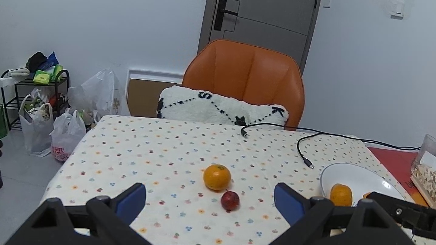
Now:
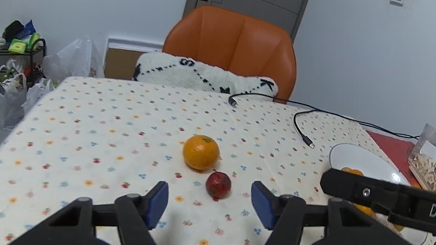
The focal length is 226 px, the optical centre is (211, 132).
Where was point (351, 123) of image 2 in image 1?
[354, 141]
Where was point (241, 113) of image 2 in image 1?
[251, 142]
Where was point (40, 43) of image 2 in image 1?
[63, 74]
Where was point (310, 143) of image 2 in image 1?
[310, 164]
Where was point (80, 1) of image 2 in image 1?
[100, 34]
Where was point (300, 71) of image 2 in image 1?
[313, 91]
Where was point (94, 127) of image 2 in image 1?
[132, 159]
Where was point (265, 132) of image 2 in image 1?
[271, 158]
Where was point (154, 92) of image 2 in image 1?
[178, 128]
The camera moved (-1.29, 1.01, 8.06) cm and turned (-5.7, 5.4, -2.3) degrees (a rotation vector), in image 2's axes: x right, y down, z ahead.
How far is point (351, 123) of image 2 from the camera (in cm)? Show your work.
Same point in image 1: (354, 141)
Lens distortion: too large to triangulate
Estimated depth ~ 52.5 cm
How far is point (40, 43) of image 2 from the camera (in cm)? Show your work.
Same point in image 1: (63, 74)
Lens distortion: too large to triangulate
Estimated depth ~ 116.0 cm
